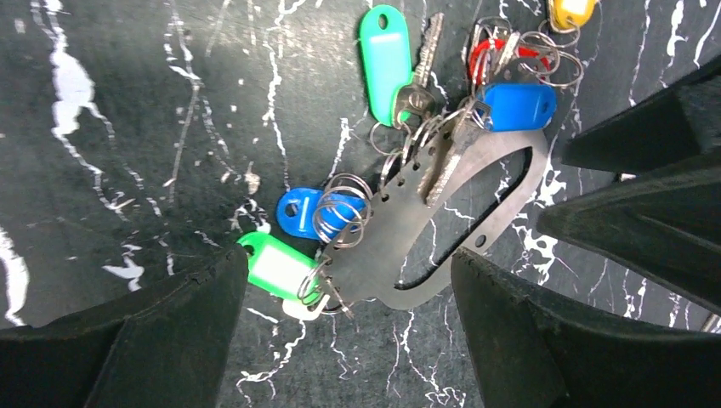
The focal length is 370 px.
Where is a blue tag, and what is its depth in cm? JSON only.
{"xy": [514, 105], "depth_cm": 17.2}
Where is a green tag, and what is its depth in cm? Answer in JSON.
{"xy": [386, 59], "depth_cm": 15.3}
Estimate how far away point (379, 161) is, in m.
0.17
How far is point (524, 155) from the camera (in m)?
0.20
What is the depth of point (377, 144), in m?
0.17
